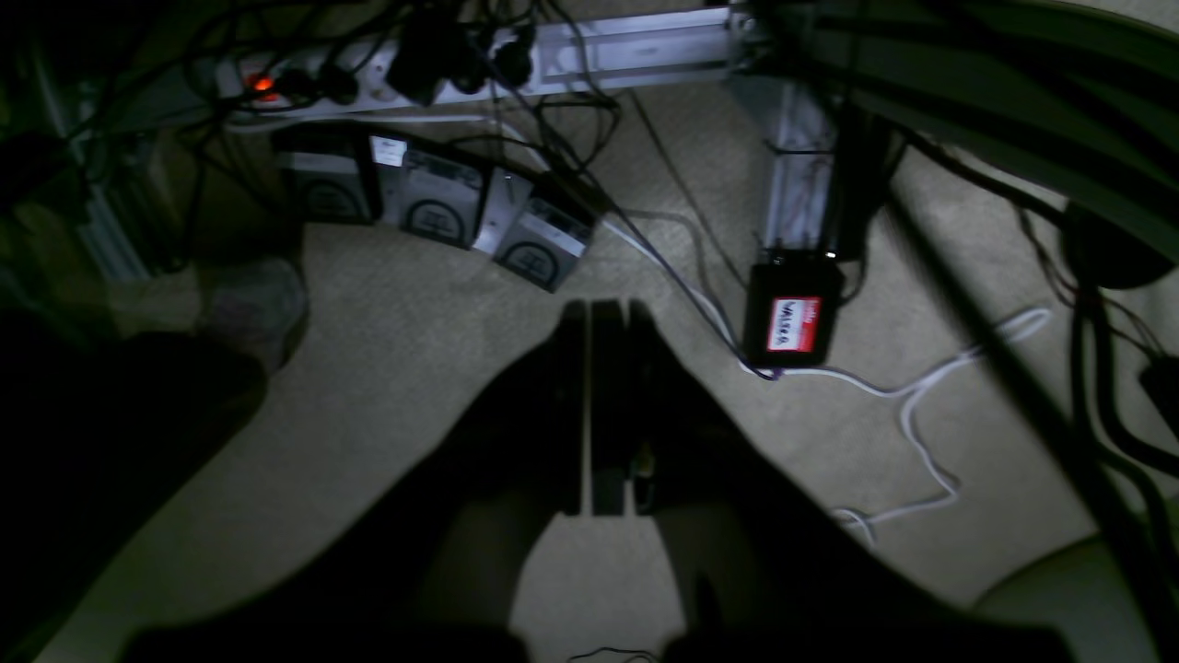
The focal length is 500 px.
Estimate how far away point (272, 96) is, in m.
0.46
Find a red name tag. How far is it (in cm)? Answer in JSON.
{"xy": [795, 317], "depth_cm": 59.1}
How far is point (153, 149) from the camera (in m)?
0.57
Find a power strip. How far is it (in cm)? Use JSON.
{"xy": [368, 68], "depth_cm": 44.4}
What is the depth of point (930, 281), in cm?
67.7
